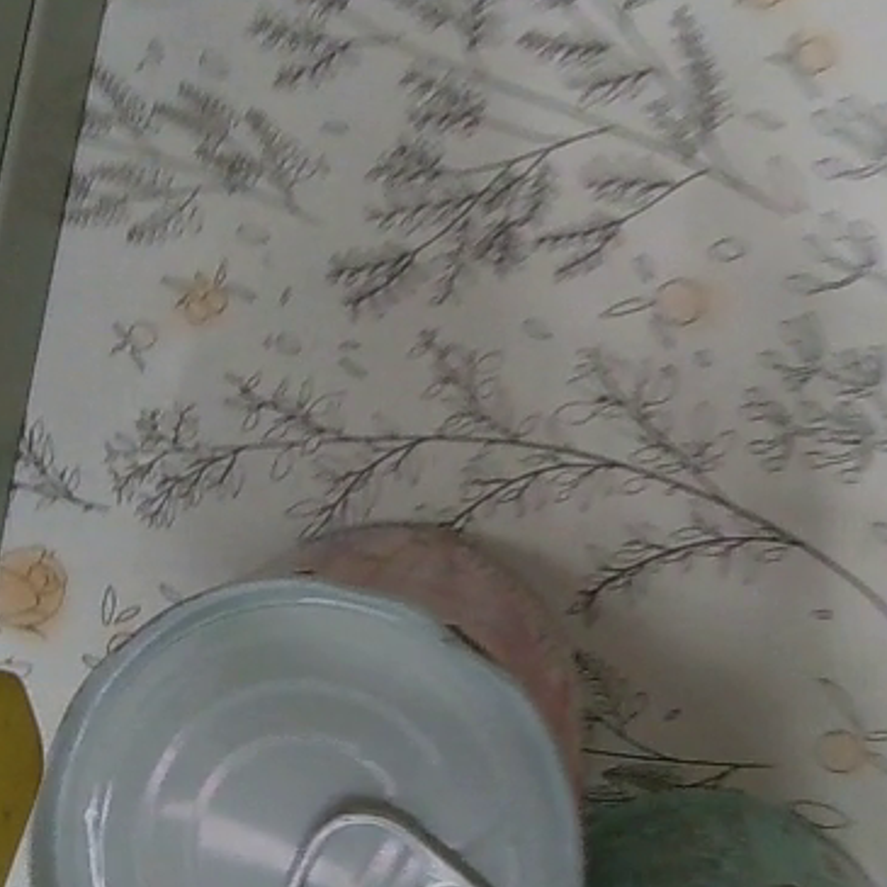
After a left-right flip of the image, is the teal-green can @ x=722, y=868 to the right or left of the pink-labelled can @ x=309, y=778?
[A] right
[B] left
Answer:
B
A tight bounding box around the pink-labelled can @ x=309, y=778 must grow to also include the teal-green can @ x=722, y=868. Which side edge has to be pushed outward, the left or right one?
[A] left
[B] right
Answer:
B
